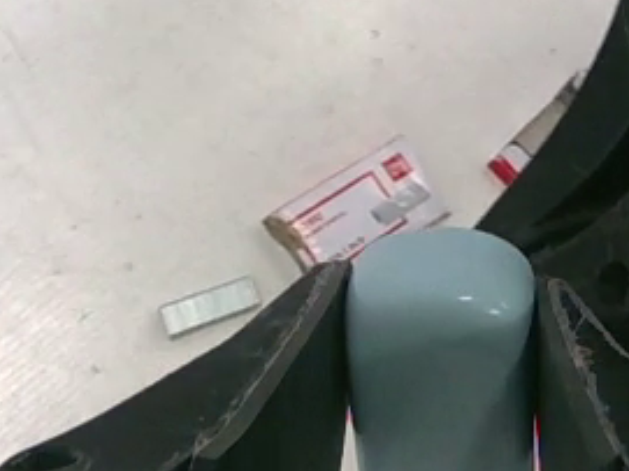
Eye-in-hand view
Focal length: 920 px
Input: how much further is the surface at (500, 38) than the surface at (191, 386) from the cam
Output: About 322 millimeters
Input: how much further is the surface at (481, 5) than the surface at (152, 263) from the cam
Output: About 56 millimeters
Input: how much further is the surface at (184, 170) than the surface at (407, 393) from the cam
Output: About 244 millimeters
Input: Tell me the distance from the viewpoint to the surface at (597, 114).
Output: About 156 millimeters
